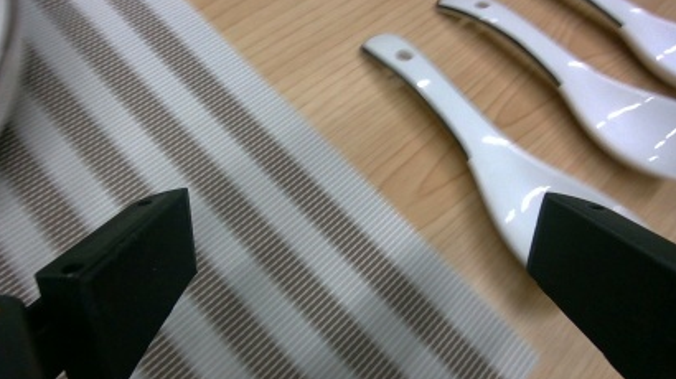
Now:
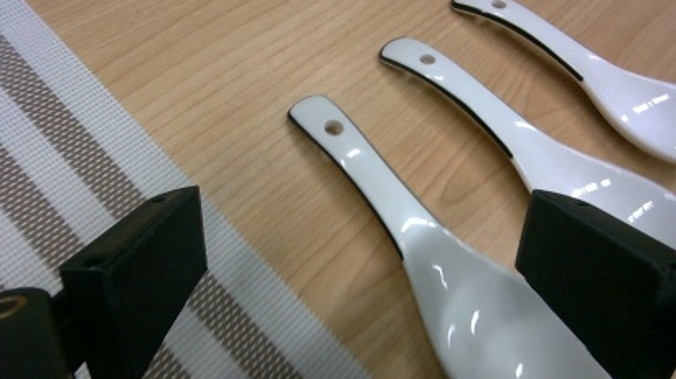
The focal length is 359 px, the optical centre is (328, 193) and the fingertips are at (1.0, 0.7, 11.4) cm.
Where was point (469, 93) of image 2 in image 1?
[521, 32]
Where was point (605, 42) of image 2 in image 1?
out of view
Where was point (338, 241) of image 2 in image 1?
[409, 150]
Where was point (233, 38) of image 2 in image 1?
out of view
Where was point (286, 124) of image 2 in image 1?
[359, 57]
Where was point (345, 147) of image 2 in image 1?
[417, 70]
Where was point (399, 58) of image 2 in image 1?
[457, 4]
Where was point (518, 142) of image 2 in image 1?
[566, 73]
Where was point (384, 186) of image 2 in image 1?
[451, 101]
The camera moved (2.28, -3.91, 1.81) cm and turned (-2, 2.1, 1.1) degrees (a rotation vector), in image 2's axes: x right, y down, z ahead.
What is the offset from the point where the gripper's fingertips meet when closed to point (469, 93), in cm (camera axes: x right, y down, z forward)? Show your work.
Match in image 1: (521, 32)
Lens distortion: small
Corrected for the turn = (521, 32) rotated by (2, -2.1, -1.1) degrees = (504, 16)
Parallax in y = 16 − 93 = -77 px
Pixels from centre = 16 − 193 = -177 px
Depth = (focal length × move down − pixels from centre × move ahead) ÷ parallax = (359 × (-3.91) − (-177) × 1.81) ÷ (-77) = (-1403.69 − (-320.37)) ÷ (-77) = -1083.32 ÷ (-77) = 14.1 cm
Right of the camera = (x − centre x) × depth ÷ focal length = (469 − 328) × 14.1 ÷ 359 = 5.5 cm
Down from the camera = (y − centre y) × depth ÷ focal length = (93 − 193) × 14.1 ÷ 359 = -3.9 cm
Offset = (right, down, depth) − fingertips = (5.5, -3.9, 14.1) − (1.0, 0.7, 11.4) = (4.5, -4.6, 2.7) cm
Would the fingertips close on that exact spot? no
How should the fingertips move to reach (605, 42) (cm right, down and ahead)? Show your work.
Match in image 1: out of view, so can't triangulate
Depth by eye ≈ 17.4 cm
Right of the camera ≈ 13.6 cm
Down from the camera ≈ -7.4 cm
Offset = (right, down, depth) − fingertips = (13.6, -7.4, 17.4) − (1.0, 0.7, 11.4) = (12.6, -8.1, 6.0) cm
Would the fingertips close on that exact spot? no
